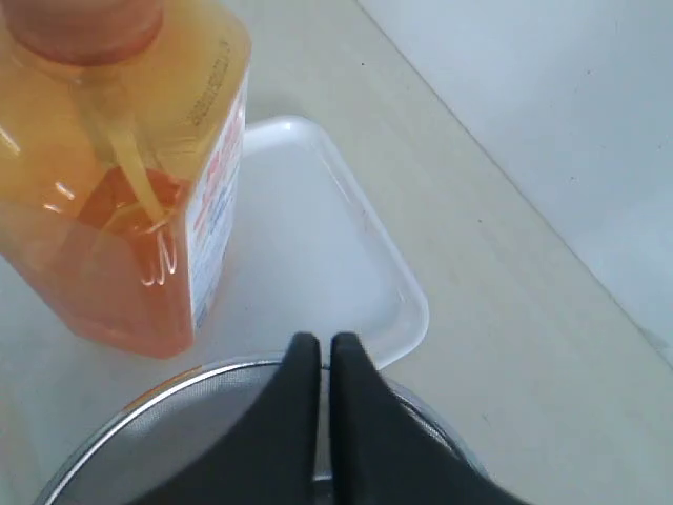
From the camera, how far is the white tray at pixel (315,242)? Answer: 35.8cm
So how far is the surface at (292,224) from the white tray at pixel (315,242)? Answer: 2.0cm
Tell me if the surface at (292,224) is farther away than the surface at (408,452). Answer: Yes
